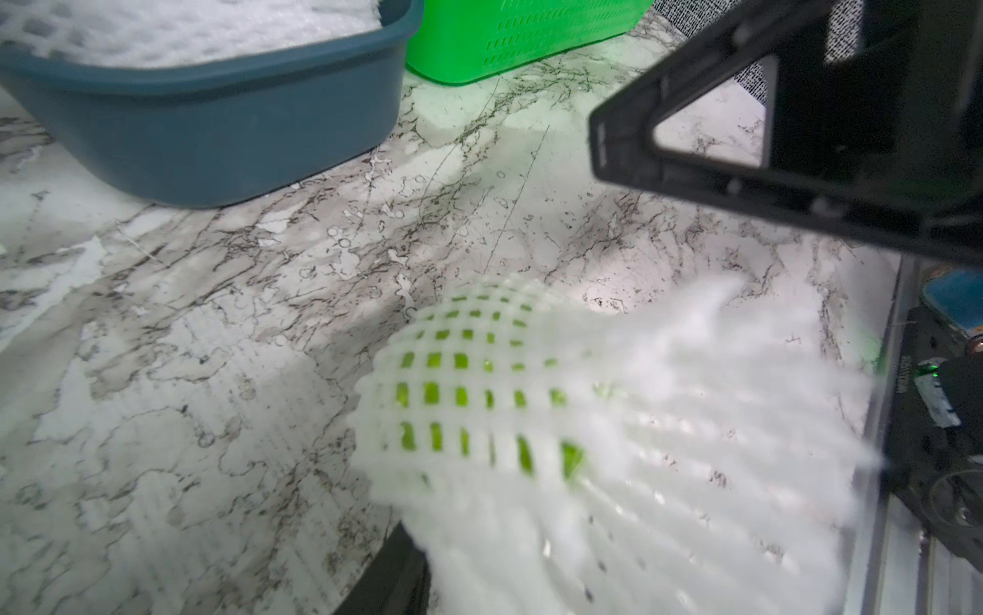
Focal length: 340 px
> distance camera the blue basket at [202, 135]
About 119 millimeters
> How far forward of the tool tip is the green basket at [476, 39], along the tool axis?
About 195 millimeters
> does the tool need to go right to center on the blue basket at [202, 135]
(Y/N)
N
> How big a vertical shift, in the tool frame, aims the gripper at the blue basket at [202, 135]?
Up by 86 millimeters
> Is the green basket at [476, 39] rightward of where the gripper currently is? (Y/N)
N
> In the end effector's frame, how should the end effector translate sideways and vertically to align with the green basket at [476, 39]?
Left by 16 millimeters, up by 133 millimeters
